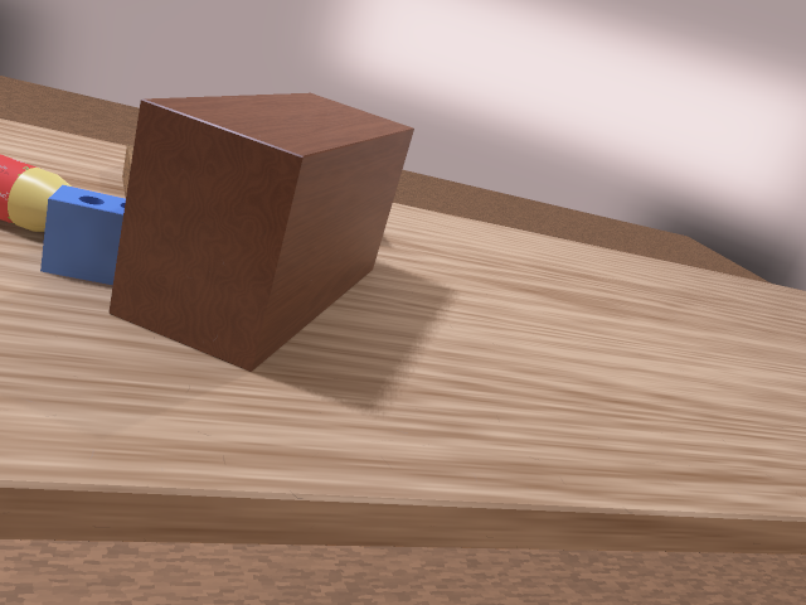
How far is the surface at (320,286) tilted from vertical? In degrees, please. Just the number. 0
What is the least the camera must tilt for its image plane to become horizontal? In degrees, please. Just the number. 69
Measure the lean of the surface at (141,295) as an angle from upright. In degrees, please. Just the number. 0
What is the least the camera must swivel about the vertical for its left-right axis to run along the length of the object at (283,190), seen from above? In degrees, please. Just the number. 75
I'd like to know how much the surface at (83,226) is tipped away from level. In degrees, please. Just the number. 90
